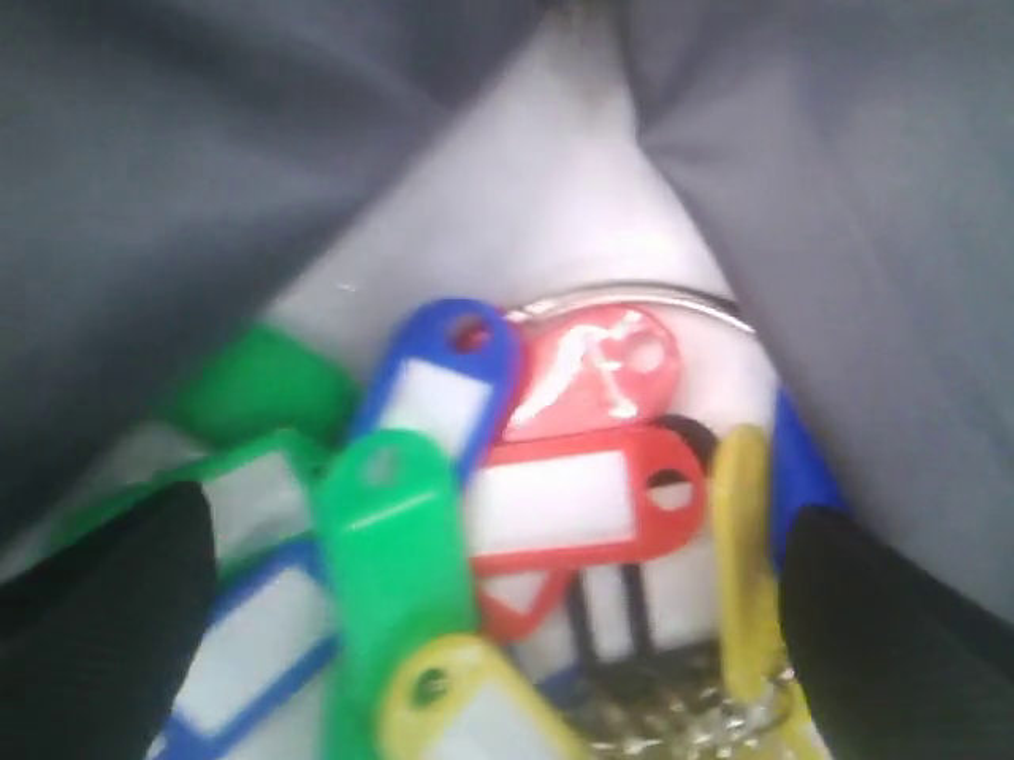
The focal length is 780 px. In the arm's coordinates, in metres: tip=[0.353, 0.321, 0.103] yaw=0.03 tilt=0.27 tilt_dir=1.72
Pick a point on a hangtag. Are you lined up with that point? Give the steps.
Hangtag: pixel (446, 383)
Going straight down, the gripper lands at: (502, 530)
Error right in the picture ≈ -0.009 m
Error up in the picture ≈ 0.024 m
Picture right, in the arm's axes = (cos(yaw), sin(yaw)) = (cos(0.03), sin(0.03)) = (1.000, 0.030)
Picture up, in the arm's axes = (-sin(yaw), cos(yaw)) = (-0.030, 1.000)
Move = error right × picture right + error up × picture up = -0.009 × (1.000, 0.030) + 0.024 × (-0.030, 1.000) = (-0.010, 0.024) m
Target = tip + move = (0.353, 0.321) + (-0.010, 0.024) = (0.343, 0.345) m
Length of the move = √((-0.010)² + 0.024²) = 0.026 m
Lined up (within 0.02 m)? 0.026 ≥ 0.02, so no
